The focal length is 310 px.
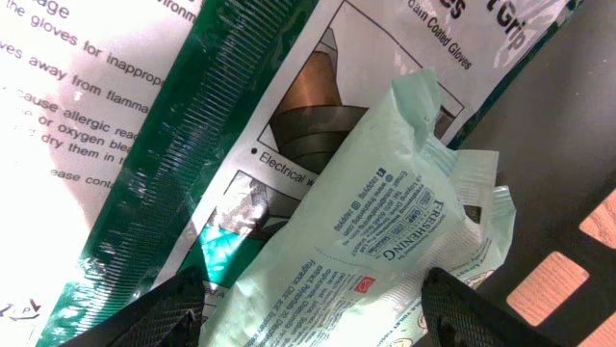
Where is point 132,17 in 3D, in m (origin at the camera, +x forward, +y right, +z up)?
(0.062, -0.036, 0.031)

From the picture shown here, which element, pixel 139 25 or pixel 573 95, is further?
pixel 573 95

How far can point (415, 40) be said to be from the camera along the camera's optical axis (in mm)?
79

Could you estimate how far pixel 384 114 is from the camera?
0.243ft

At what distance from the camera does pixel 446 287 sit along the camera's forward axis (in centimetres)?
8.3

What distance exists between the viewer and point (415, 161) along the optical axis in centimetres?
7.4

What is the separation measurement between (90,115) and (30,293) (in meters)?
0.053

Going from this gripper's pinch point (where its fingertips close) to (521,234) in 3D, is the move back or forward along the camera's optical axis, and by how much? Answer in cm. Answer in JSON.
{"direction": "forward", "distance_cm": 2.3}

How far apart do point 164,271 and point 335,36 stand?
78 millimetres

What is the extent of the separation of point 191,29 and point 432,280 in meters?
0.092

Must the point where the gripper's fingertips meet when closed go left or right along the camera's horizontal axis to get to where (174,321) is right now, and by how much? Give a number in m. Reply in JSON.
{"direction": "left", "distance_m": 0.034}

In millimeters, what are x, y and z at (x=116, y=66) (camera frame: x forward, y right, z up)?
(65, -41, 23)

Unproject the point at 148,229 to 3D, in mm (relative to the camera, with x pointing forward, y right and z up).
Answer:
(82, -43, -15)

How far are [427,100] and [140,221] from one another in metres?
0.080

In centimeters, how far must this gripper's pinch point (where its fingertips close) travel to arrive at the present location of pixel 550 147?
9.3

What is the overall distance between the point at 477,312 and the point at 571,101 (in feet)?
0.255

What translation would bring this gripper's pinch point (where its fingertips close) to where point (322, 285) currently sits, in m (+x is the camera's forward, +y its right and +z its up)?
(-0.013, 0.004, 0.004)

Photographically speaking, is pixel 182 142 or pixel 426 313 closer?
pixel 182 142

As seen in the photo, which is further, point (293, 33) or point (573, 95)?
point (573, 95)

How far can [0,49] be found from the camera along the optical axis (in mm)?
60

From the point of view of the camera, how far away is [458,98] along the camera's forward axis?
0.293 feet

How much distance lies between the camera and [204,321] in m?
0.096

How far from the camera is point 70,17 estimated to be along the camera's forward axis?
0.060 meters

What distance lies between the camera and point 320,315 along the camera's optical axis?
0.088m
